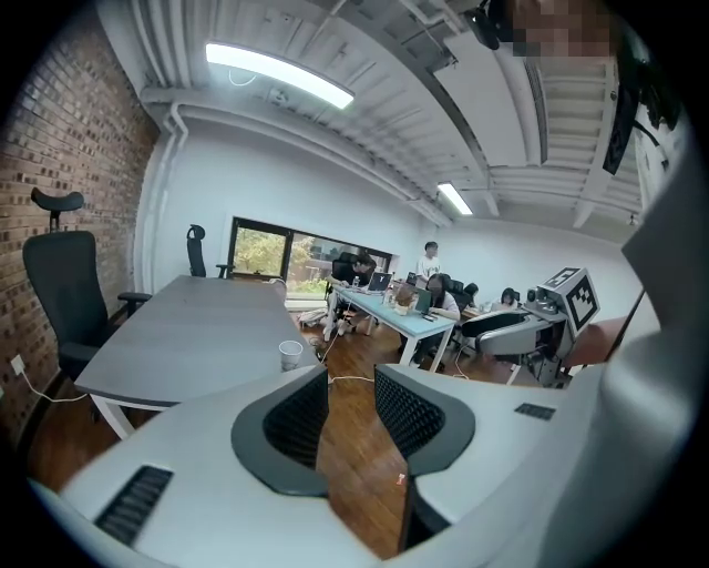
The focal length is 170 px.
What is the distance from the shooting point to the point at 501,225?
284.8 cm

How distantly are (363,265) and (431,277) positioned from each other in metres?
0.848

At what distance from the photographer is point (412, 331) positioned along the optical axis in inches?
41.38

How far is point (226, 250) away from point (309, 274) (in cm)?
142.1

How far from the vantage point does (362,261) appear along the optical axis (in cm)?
213.3

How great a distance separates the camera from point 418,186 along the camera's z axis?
3230 millimetres

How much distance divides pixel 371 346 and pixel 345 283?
928mm

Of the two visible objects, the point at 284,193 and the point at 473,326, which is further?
the point at 284,193

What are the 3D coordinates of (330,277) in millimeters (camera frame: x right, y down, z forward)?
(-289, -48, 2171)

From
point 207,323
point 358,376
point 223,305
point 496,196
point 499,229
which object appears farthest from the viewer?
point 499,229

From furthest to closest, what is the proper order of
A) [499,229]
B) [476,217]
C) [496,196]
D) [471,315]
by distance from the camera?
1. [476,217]
2. [499,229]
3. [496,196]
4. [471,315]

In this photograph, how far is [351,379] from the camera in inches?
56.62

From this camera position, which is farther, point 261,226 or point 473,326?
point 261,226

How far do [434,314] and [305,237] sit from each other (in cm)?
226.4

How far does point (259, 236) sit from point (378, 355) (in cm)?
236.4

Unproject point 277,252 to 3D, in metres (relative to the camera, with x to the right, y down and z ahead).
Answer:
(-1.208, -0.469, 2.524)

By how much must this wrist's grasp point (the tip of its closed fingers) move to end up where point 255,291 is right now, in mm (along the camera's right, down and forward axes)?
(-725, 18, 1015)

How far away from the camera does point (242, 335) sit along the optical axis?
58.9 cm

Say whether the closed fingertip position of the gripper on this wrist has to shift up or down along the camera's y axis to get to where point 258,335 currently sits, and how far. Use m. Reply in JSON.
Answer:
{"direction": "down", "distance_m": 0.175}

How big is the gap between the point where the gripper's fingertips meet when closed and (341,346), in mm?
1996

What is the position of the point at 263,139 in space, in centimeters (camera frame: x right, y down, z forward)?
(-124.4, -198.1, 172.5)

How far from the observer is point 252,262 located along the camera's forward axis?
2323 mm

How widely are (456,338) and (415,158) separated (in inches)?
120.24

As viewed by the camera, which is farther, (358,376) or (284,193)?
(284,193)

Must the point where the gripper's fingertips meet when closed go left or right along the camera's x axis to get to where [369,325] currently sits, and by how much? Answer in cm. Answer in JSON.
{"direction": "right", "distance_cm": 23.7}

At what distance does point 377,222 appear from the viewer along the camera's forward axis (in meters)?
3.362

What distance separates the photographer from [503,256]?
280.7 cm
